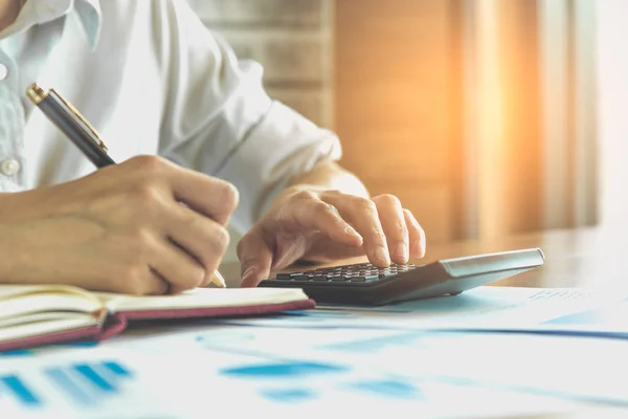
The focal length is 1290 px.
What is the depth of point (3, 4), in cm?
111.5
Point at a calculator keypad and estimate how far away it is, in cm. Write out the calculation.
Location: (346, 273)
Endpoints: (276, 278), (416, 267)
Apparent span = sqrt((416 - 276)^2 + (278 - 267)^2) = 140 px
Actual span: about 8.9 cm
Depth = focal length * actual span / apparent span = 1290 * 8.9 / 140 = 82.0 cm
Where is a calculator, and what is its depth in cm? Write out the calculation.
Location: (406, 278)
Endpoints: (262, 286), (542, 263)
Apparent span = sqrt((542 - 262)^2 + (286 - 263)^2) = 281 px
Actual span: about 17.1 cm
Depth = focal length * actual span / apparent span = 1290 * 17.1 / 281 = 78.5 cm
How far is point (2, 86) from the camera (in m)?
1.075
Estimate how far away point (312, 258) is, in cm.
104.8
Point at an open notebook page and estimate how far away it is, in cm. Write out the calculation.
Location: (205, 299)
Endpoints: (105, 303), (304, 294)
Apparent span = sqrt((304 - 105)^2 + (303 - 294)^2) = 199 px
Actual span: about 11.2 cm
Depth = focal length * actual span / apparent span = 1290 * 11.2 / 199 = 72.6 cm
